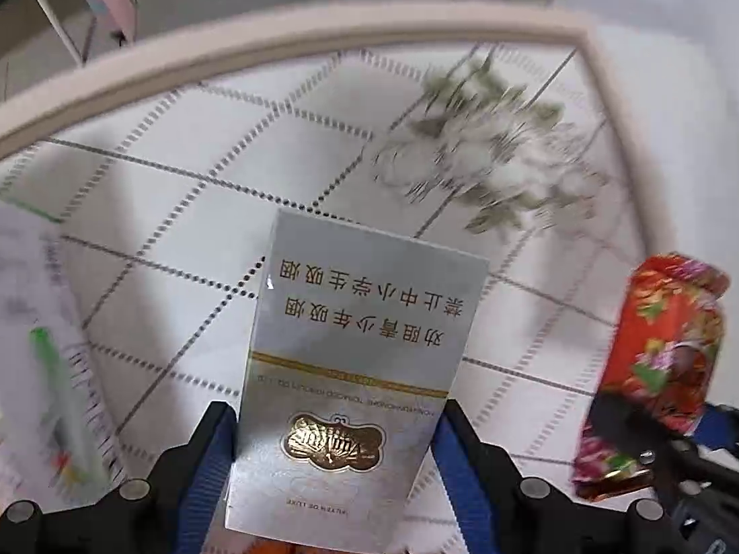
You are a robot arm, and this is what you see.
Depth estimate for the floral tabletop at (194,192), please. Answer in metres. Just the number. 0.20
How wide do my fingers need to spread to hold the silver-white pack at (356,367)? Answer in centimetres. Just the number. 5
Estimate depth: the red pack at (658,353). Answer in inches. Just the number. 5
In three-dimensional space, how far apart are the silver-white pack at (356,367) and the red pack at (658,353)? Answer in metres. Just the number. 0.12
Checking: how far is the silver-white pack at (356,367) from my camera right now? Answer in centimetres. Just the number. 10
